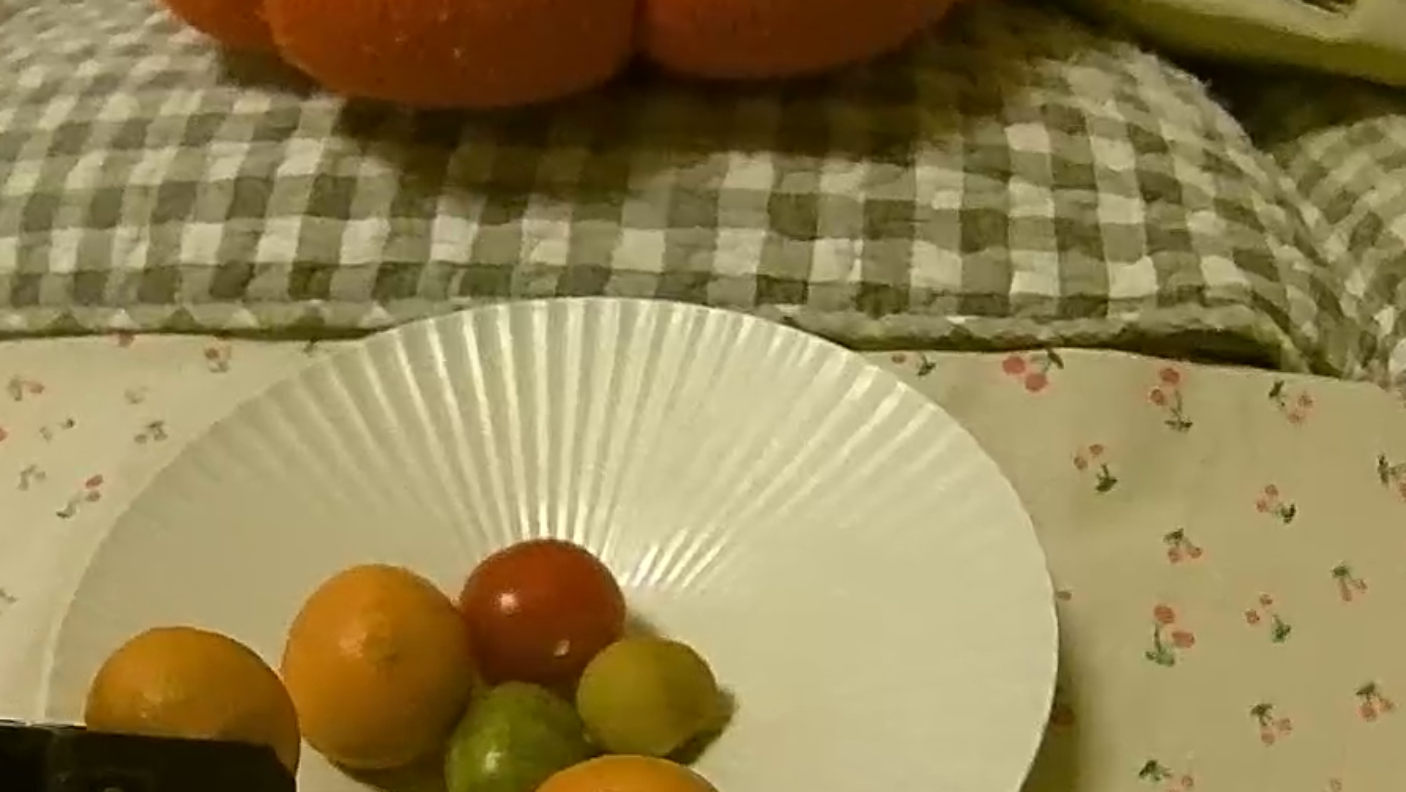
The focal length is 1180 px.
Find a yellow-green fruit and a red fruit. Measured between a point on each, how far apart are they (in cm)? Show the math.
Yellow-green fruit: pixel (650, 698), depth ≈ 23.5 cm
Red fruit: pixel (546, 605), depth ≈ 24.5 cm
Offset in the image plane ≈ 2.8 cm
Depth offset = 24.5 - 23.5 = 1.0 cm
Distance = sqrt(offset in the image plane^2 + depth offset^2) = sqrt(2.8^2 + 1.0^2) = 3.0 cm
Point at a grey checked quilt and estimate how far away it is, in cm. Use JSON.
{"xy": [1026, 179], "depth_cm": 35.7}
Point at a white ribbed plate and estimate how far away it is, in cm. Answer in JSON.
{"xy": [782, 505], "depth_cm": 28.0}
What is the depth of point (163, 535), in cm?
26.7
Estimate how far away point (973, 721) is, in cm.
21.3
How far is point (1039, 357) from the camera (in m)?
0.32
